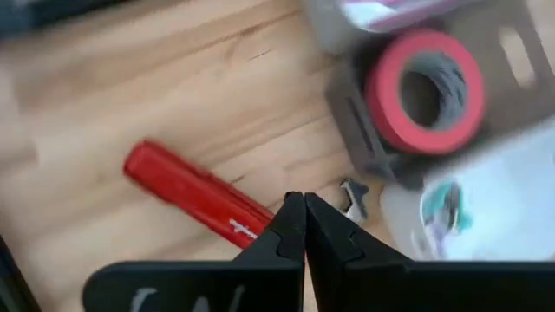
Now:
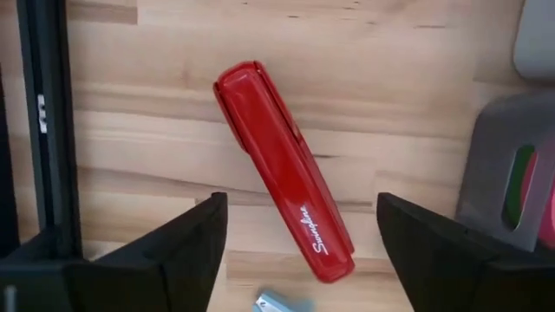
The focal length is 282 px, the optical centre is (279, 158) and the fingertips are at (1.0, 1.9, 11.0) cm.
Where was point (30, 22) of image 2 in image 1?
out of view
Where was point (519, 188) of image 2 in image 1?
[363, 126]
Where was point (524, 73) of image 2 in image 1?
[333, 55]
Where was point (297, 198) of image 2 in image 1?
[225, 219]
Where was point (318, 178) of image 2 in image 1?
[239, 196]
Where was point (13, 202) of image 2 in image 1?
out of view
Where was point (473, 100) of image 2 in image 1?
[317, 87]
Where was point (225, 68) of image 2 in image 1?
[125, 156]
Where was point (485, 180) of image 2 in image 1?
[351, 133]
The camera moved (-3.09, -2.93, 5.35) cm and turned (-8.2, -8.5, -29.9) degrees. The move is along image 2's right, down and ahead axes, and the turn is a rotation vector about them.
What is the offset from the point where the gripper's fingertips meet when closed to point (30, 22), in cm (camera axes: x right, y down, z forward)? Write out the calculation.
Same point in image 1: out of view, so can't triangulate
Estimated depth ≈ 20.4 cm
Right of the camera ≈ -18.3 cm
Down from the camera ≈ -10.0 cm
Offset = (right, down, depth) - fingertips = (-18.3, -10.0, 20.4) - (1.0, 1.9, 11.0) = (-19.3, -11.9, 9.4) cm
Between the fingers? no
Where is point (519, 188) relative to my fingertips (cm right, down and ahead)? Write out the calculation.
Same point in image 1: (363, 126)
Lens distortion: small
Corrected for the turn = (363, 126) rotated by (8.2, 8.5, 29.9) degrees = (427, 144)
Shift in x = 427 - 519 = -92 px
Pixels from centre = 427 - 279 = 148 px
Depth = (focal length * move right - pixels from centre * move ahead) / shift = (282 * (-3.09) - 148 * 5.35) / (-92) = (-871.38 - 791.8) / (-92) = -1663.18 / (-92) = 18.1 cm
Right of the camera ≈ 15.7 cm
Down from the camera ≈ 1.9 cm
Offset = (right, down, depth) - fingertips = (15.7, 1.9, 18.1) - (1.0, 1.9, 11.0) = (14.7, 0.0, 7.1) cm
Between the fingers? no
